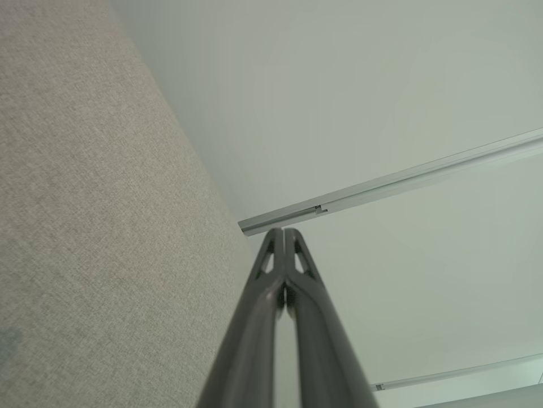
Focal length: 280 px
distance from camera to the slim aluminium rail located at (x=436, y=164):
0.723 meters.
the spot at pixel (x=496, y=27) camera distance:
0.555 meters.
the spot at pixel (x=207, y=22) distance from lens:
0.598 meters.
the spot at pixel (x=508, y=123) camera range:
0.655 meters.
farthest of the spot at pixel (x=272, y=132) and the spot at pixel (x=107, y=262):
The spot at pixel (x=272, y=132).
